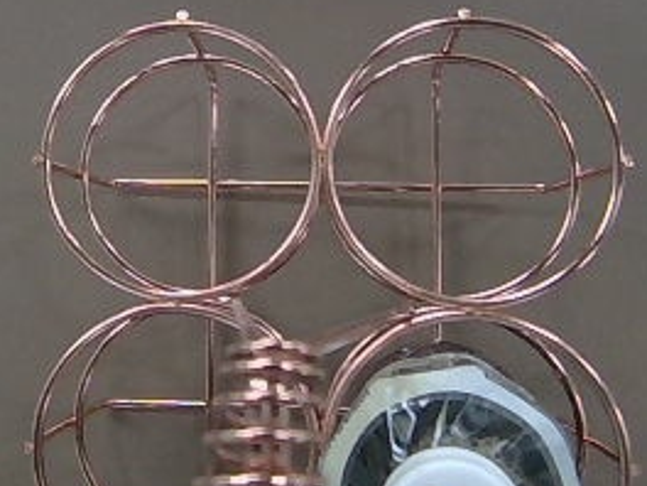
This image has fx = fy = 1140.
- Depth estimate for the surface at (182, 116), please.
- 19.5 in.
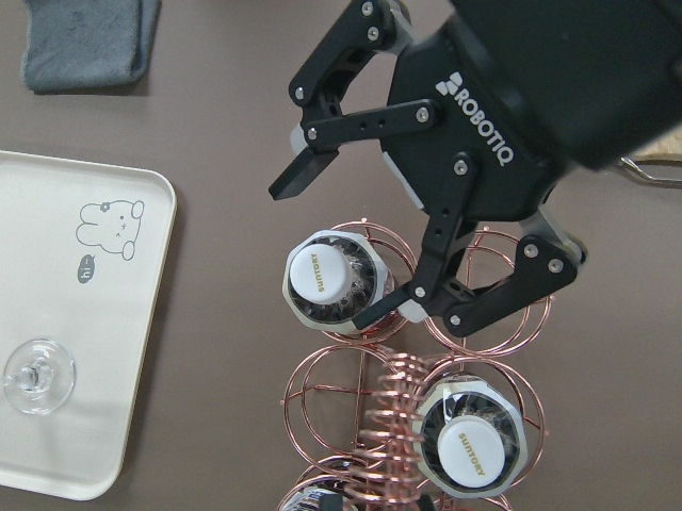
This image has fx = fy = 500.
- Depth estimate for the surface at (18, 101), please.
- 20.1 in.
